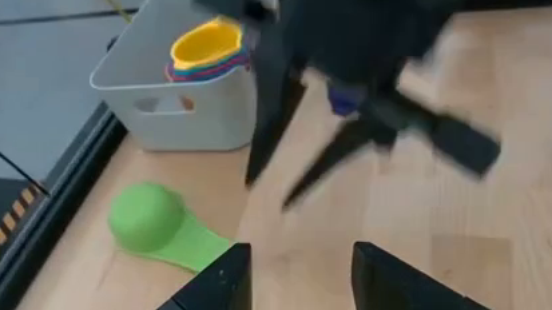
Input: Which side of the frame, right or left, holds the green measuring cup?
A. right
B. left
Output: B
Input: Suppose a hand presses on the camera-view left side of the green measuring cup and shoves it sideways; will the green measuring cup go away from the gripper or toward the gripper?
A. toward the gripper
B. away from the gripper
Output: A
